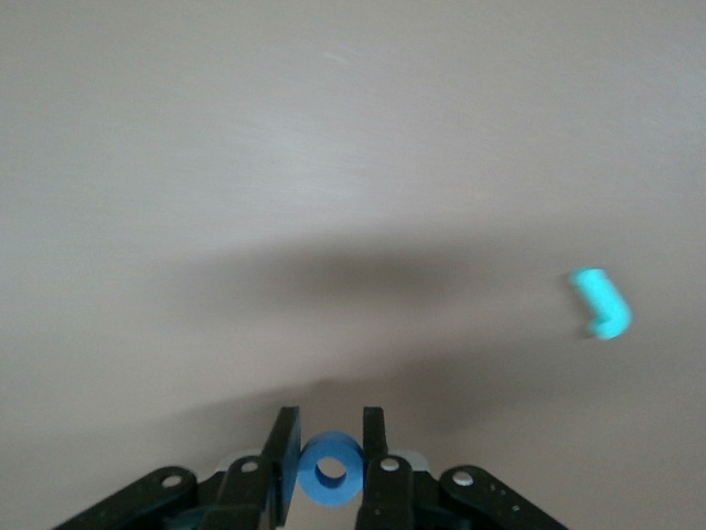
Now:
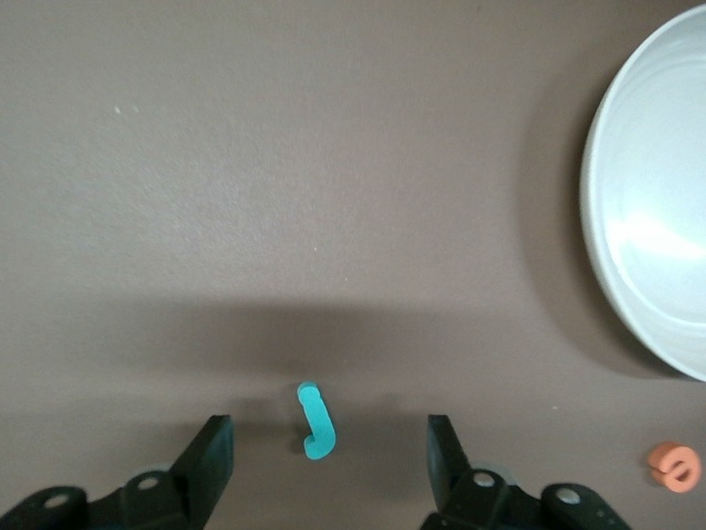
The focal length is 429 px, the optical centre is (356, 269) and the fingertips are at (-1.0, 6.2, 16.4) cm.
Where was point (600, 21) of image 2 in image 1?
out of view
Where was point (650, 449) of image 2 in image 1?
out of view
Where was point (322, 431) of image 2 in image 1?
[613, 310]
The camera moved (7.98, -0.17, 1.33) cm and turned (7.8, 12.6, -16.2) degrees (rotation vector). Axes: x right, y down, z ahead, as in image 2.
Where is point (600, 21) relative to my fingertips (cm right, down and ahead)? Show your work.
Same point in image 1: out of view, so can't triangulate
Depth by eye ≈ 23.5 cm
Right of the camera ≈ 13.5 cm
Down from the camera ≈ -13.8 cm
Offset = (right, down, depth) - fingertips = (13.5, -13.8, 23.5) - (-1.0, 6.2, 16.4) = (14.5, -20.0, 7.1) cm
Is that point where the fingertips would close? no
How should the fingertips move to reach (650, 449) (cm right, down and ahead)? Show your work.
Same point in image 1: out of view, so can't triangulate
Depth by eye ≈ 24.7 cm
Right of the camera ≈ 17.1 cm
Down from the camera ≈ 10.5 cm
Offset = (right, down, depth) - fingertips = (17.1, 10.5, 24.7) - (-1.0, 6.2, 16.4) = (18.1, 4.3, 8.3) cm
Is that point where the fingertips would close? no
